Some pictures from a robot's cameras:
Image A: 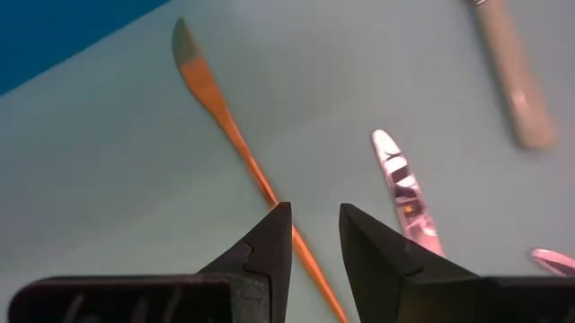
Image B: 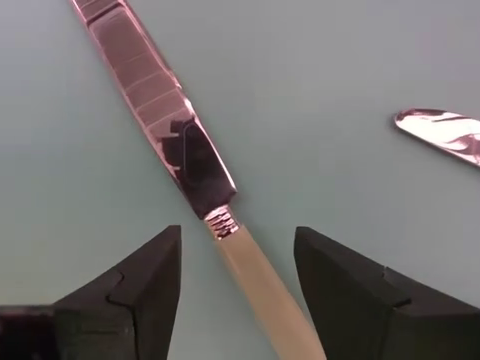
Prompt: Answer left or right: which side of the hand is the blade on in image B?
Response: right

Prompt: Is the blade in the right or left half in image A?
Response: right

